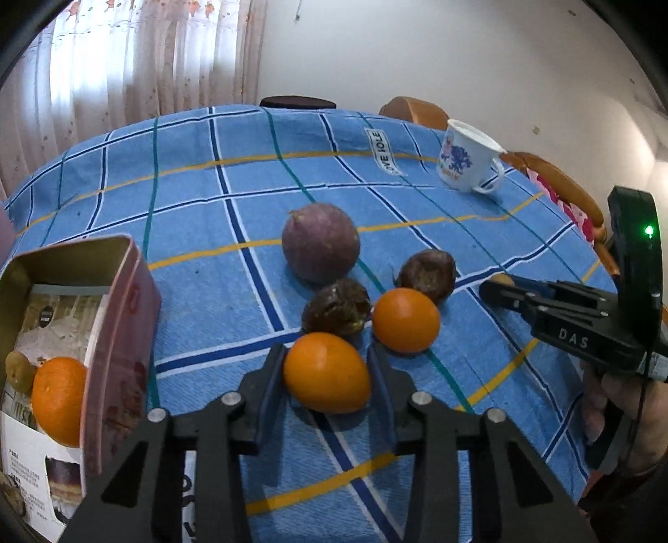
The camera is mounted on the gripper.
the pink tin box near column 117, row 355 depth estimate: 8 cm
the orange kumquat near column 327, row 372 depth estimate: 10 cm
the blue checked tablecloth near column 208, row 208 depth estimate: 21 cm
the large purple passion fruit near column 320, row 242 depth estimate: 14 cm
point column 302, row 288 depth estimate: 16 cm
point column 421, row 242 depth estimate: 22 cm
